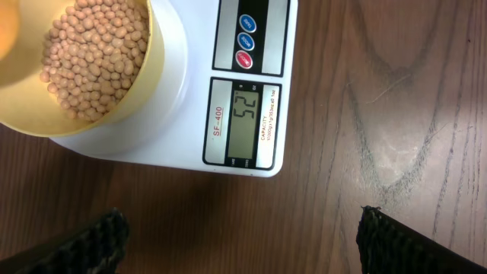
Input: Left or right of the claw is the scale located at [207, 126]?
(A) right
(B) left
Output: (B) left
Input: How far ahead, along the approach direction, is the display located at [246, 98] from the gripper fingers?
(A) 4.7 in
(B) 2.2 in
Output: (A) 4.7 in
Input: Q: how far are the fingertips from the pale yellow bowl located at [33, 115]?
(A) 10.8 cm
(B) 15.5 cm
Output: (B) 15.5 cm
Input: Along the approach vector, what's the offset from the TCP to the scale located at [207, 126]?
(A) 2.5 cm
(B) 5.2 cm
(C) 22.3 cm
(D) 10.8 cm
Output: (D) 10.8 cm
